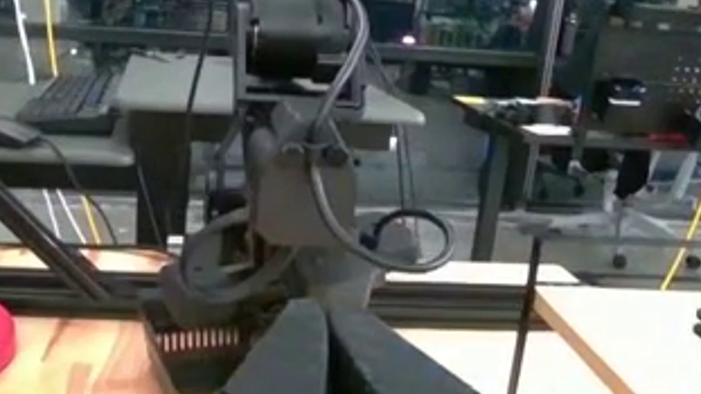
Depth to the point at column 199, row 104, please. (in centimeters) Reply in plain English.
In this image, the depth of the point at column 199, row 104 is roughly 106.7cm.
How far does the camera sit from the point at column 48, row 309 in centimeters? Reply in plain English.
The point at column 48, row 309 sits 68.1cm from the camera.
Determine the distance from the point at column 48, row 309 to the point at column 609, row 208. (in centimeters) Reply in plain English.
Measured point to point, the point at column 48, row 309 and the point at column 609, row 208 are 330.4cm apart.
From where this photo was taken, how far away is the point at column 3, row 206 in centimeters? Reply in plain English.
From where the picture was taken, the point at column 3, row 206 is about 66.4cm away.
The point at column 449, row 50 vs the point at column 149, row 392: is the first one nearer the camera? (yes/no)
No.
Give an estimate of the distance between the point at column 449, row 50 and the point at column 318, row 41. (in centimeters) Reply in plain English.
A string stretched from the point at column 449, row 50 to the point at column 318, row 41 would measure 330.6cm.
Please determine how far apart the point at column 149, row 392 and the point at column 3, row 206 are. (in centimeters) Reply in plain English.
Taking depth into account, the point at column 149, row 392 and the point at column 3, row 206 are 24.7cm apart.
